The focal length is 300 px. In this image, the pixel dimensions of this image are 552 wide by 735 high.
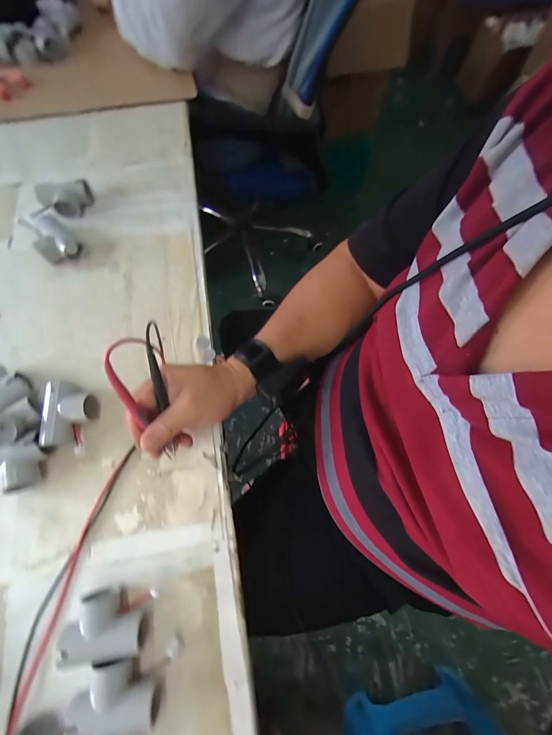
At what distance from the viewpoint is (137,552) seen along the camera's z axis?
0.331 metres

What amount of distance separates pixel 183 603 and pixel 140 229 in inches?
20.25

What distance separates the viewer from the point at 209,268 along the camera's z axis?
4.161 ft

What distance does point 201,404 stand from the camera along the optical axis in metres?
0.310

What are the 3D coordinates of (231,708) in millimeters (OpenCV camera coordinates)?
(-43, 326, 288)

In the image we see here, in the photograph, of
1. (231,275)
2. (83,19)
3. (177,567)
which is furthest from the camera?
(231,275)

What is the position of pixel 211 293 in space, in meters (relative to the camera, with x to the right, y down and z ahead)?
(-0.267, -0.307, 1.247)

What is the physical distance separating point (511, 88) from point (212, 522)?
224.2cm

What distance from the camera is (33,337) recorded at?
15.81 inches

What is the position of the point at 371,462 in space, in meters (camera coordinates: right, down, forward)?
(0.118, 0.117, 0.370)

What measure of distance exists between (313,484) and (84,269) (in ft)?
1.619

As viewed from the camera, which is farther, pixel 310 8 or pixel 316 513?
pixel 310 8

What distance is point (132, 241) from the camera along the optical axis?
47.2 centimetres

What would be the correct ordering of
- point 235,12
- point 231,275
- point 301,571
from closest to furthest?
point 301,571 < point 235,12 < point 231,275

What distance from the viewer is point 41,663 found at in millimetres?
296

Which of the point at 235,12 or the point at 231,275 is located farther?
the point at 231,275

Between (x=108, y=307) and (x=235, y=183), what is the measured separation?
2.134 ft

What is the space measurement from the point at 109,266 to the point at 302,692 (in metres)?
1.248

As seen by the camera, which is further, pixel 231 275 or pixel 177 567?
pixel 231 275

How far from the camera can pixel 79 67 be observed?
584 millimetres

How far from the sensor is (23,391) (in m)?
0.367

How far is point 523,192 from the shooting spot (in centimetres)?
19.3

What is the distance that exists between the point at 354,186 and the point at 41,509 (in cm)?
153.8
